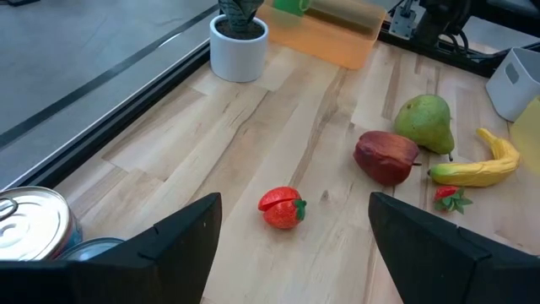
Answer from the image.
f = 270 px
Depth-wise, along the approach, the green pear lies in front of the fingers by two hundred eighty-five millimetres.
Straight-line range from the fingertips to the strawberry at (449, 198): three hundred thirteen millimetres.
